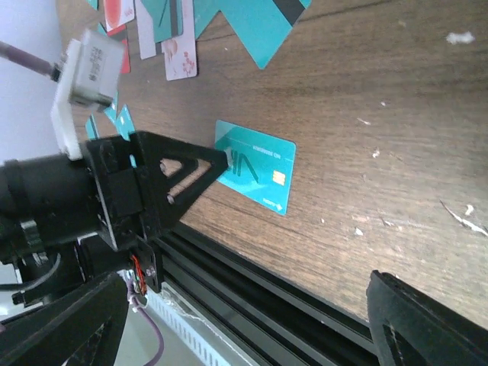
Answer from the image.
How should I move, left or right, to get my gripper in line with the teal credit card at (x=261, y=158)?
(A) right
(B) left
A
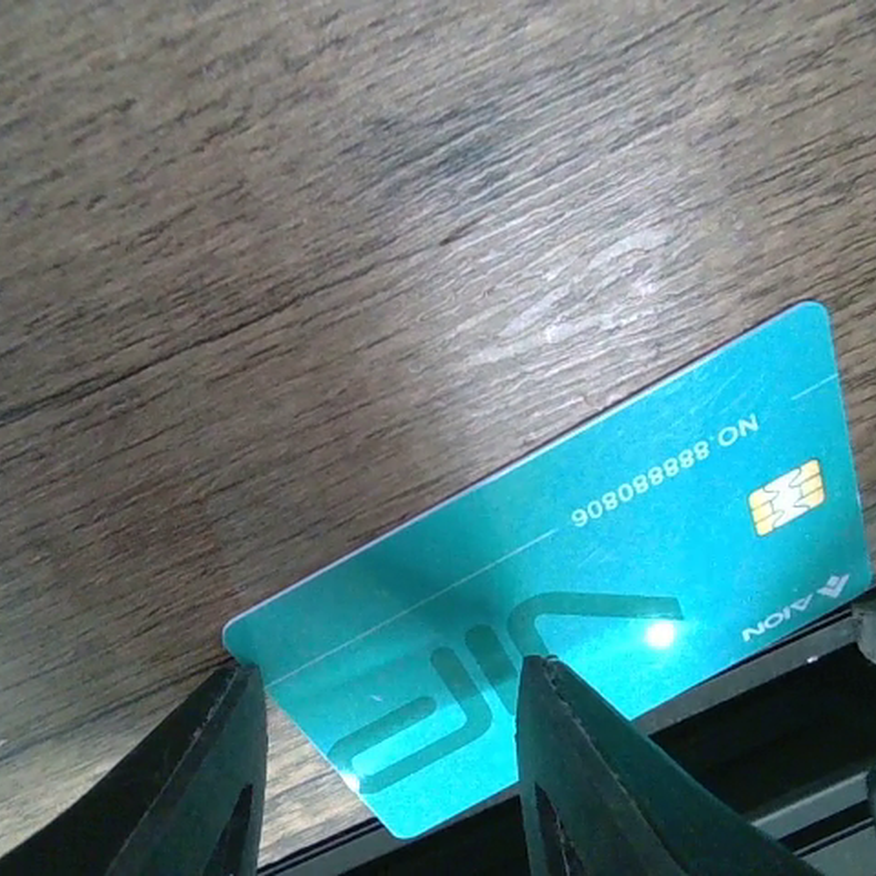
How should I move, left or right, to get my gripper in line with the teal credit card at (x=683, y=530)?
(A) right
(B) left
A
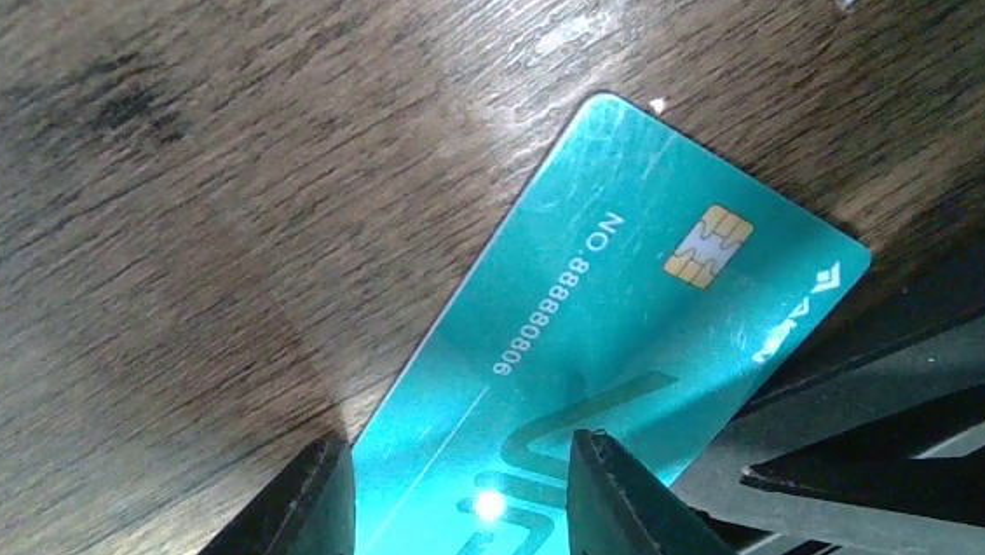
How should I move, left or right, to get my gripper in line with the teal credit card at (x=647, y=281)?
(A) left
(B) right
B
